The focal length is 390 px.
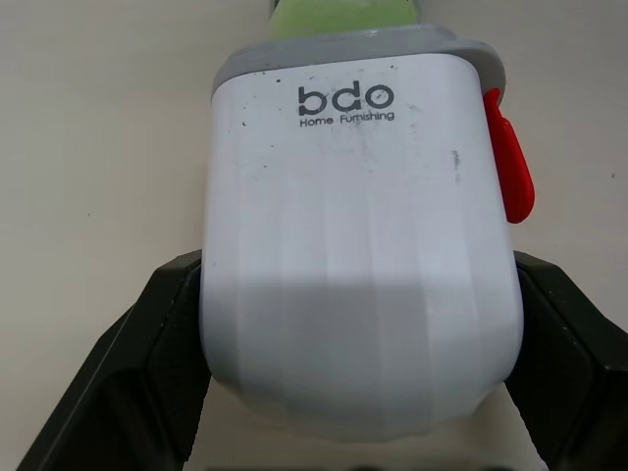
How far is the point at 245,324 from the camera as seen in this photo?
0.066 m

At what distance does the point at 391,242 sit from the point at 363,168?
1.5cm

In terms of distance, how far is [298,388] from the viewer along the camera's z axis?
6.5 centimetres

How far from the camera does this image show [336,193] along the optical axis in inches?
2.80

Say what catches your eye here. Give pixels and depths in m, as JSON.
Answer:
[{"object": "red latch", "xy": [510, 163], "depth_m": 0.085}]

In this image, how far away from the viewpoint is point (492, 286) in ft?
0.213

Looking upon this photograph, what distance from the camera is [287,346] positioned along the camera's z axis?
0.065 meters

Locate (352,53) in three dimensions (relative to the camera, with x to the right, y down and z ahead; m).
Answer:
(0.008, -0.039, 0.081)

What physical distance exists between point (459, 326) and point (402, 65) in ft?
0.173

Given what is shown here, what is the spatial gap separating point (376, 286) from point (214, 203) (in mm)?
35

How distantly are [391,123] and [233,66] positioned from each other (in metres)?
0.039

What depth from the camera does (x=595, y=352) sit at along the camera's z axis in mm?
59

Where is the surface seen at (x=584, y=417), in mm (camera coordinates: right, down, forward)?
(42, 29, 60)

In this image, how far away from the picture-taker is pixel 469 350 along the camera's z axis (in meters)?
0.063

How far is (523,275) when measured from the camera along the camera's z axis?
7.3cm
